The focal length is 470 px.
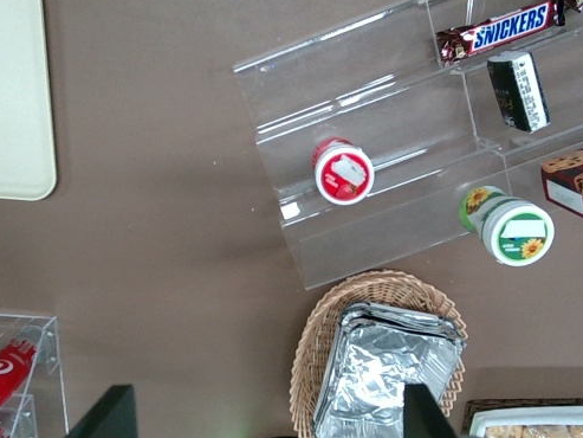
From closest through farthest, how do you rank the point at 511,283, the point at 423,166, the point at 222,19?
1. the point at 222,19
2. the point at 423,166
3. the point at 511,283

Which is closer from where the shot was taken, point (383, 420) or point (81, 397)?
point (383, 420)

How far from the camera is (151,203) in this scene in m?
0.589

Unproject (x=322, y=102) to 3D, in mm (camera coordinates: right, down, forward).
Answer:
(36, -137, 551)

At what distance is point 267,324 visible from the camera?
0.643m

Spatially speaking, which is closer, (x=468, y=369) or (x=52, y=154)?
(x=52, y=154)

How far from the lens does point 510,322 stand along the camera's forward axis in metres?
0.649

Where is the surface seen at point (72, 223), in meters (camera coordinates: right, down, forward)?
(-0.272, 0.005, 0.594)

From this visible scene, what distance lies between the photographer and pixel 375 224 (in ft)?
1.701

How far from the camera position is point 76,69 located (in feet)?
1.770

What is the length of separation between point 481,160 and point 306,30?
24.4 cm

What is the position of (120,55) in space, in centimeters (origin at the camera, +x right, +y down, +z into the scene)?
(-19.1, -18.3, 53.6)

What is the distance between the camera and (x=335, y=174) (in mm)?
416

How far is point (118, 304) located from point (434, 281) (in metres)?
0.425

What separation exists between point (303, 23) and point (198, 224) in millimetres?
270

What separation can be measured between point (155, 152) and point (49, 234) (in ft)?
0.574

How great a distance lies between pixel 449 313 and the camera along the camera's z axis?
1.985 feet

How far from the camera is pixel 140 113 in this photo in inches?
21.90

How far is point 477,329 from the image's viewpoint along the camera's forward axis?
0.650 m

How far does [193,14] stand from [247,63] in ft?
0.248

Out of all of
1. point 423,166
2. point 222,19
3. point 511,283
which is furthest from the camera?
point 511,283

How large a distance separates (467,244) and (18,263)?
0.580m

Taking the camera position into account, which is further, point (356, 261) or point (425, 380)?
point (425, 380)
